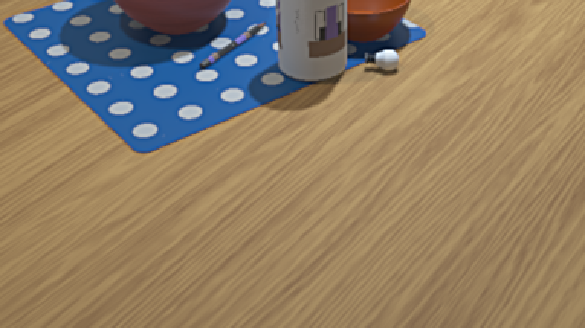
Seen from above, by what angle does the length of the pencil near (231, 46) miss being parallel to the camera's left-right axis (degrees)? 55
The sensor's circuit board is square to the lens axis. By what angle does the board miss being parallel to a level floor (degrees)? 53
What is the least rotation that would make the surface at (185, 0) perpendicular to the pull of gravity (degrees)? 80
